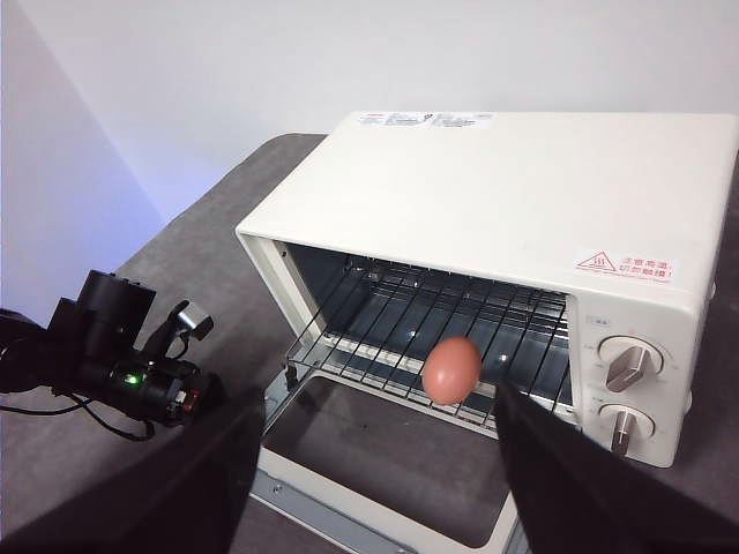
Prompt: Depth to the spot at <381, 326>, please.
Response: 584 millimeters

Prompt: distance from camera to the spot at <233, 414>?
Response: 103 millimeters

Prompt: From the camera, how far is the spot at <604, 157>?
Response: 389 millimeters

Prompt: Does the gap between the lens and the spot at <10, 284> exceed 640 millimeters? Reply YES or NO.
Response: YES

